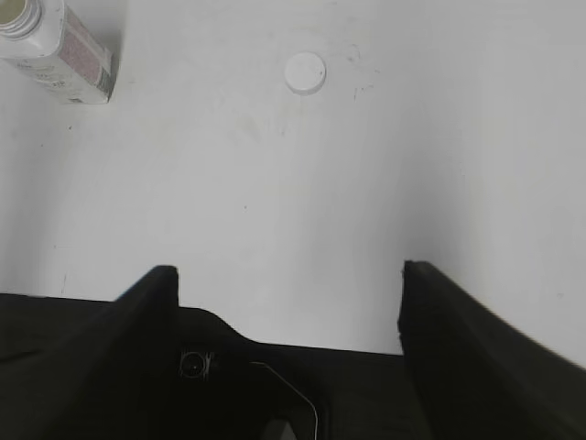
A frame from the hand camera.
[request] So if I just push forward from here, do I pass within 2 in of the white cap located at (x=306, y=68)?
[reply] yes
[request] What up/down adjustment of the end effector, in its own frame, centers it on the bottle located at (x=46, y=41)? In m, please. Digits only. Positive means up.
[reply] +0.041
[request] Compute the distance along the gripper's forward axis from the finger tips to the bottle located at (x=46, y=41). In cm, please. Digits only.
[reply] 28.3
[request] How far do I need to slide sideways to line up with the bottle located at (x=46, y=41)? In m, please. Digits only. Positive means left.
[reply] +0.187
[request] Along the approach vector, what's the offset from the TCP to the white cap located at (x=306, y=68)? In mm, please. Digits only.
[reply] 343
